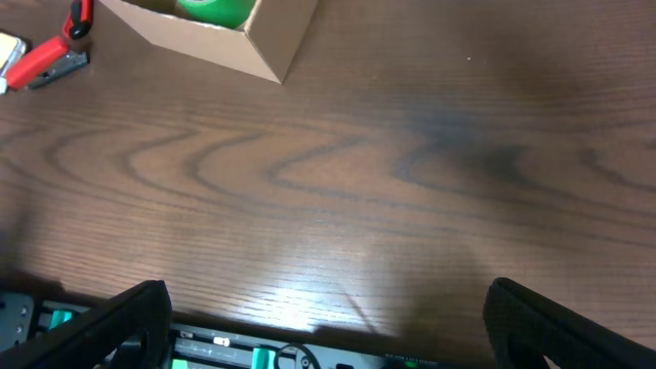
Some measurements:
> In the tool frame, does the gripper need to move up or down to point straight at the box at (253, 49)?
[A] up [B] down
A
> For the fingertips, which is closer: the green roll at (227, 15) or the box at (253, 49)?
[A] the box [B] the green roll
A
